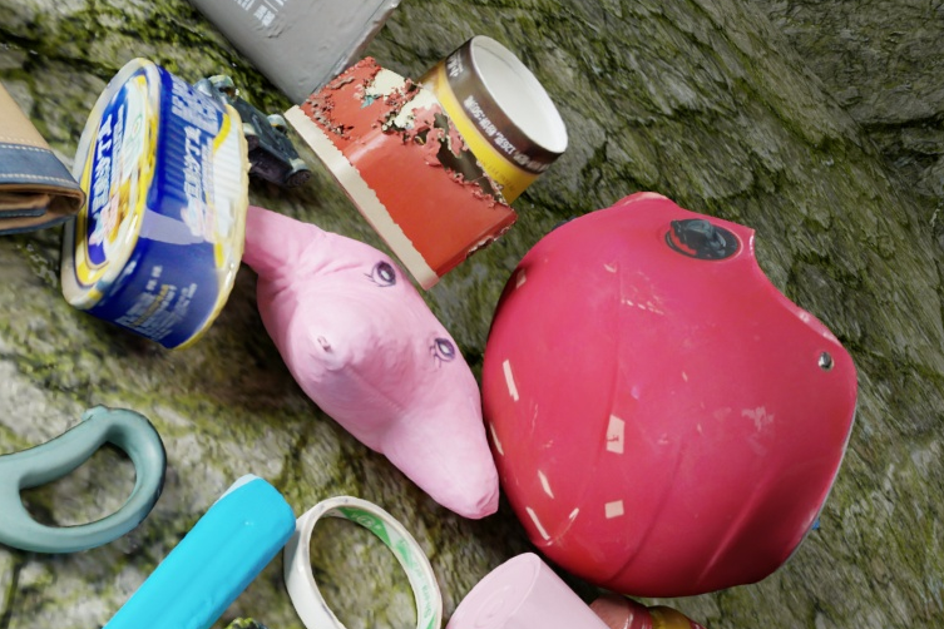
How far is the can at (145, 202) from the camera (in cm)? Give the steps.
Edges: (180, 77), (139, 333)
Real size ~ 11.7 cm
Apparent size = sqrt((180 - 139)**2 + (333 - 77)**2) = 259 px
Focal length ~ 1150 px
Depth = focal length * real size / apparent size = 1150 * 11.7 / 259 = 51.9 cm
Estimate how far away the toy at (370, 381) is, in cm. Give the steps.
Edges: (252, 205), (478, 518)
Real size ~ 19.4 cm
Apparent size = sqrt((478 - 252)**2 + (518 - 205)**2) = 386 px
Depth = focal length * real size / apparent size = 1150 * 19.4 / 386 = 57.8 cm
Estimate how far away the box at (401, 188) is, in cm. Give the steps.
Edges: (336, 76), (476, 252)
Real size ~ 12.2 cm
Apparent size = sqrt((476 - 336)**2 + (252 - 76)**2) = 225 px
Depth = focal length * real size / apparent size = 1150 * 12.2 / 225 = 62.4 cm
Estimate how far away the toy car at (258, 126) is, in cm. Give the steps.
Edges: (221, 75), (294, 187)
Real size ~ 7.4 cm
Apparent size = sqrt((294 - 221)**2 + (187 - 75)**2) = 134 px
Depth = focal length * real size / apparent size = 1150 * 7.4 / 134 = 63.5 cm
